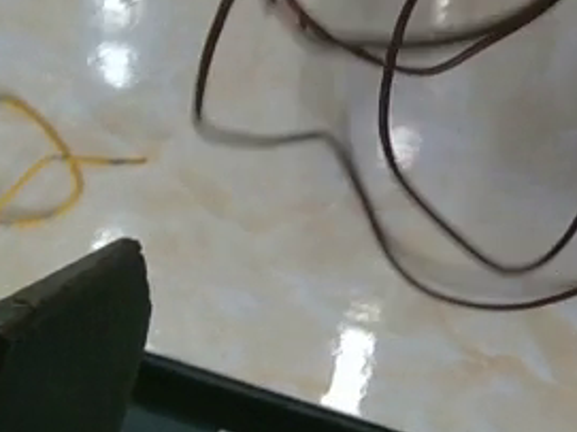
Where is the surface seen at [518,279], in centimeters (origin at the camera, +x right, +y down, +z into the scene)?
(5.7, 1.6, 20.4)

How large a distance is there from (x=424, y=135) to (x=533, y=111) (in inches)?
1.03

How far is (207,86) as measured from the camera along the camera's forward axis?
20.8 cm

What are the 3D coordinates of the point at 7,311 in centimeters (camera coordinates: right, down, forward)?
(-3.5, 1.2, 11.3)

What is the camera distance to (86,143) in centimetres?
22.9

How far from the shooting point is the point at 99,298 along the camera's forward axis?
0.130m

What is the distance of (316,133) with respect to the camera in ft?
0.668

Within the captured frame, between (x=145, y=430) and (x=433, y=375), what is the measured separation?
94mm

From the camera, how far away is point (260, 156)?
0.212 meters

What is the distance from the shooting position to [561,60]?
175 mm

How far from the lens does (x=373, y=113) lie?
196 mm

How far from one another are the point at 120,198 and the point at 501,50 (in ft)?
0.364

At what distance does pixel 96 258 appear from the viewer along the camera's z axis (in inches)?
5.33

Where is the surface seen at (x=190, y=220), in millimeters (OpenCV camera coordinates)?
(-25, 1, 229)

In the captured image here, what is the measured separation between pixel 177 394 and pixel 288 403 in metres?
0.034

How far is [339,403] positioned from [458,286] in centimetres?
5.4

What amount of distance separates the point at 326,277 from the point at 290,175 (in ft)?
0.098

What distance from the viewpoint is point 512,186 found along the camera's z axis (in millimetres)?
193
